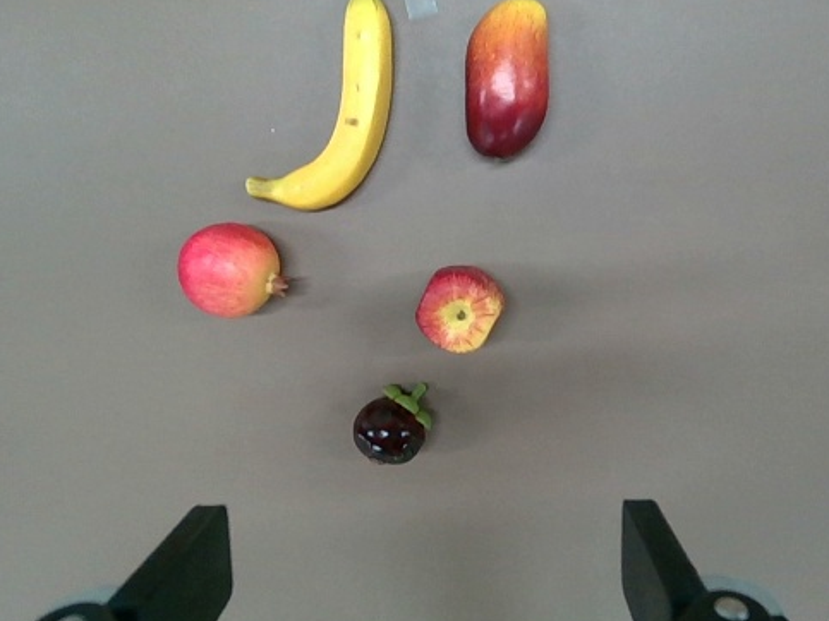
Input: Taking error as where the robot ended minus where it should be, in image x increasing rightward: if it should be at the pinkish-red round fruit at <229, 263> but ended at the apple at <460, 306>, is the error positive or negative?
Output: positive
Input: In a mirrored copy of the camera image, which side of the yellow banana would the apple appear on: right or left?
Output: left
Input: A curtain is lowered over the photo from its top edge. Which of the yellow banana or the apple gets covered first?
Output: the yellow banana
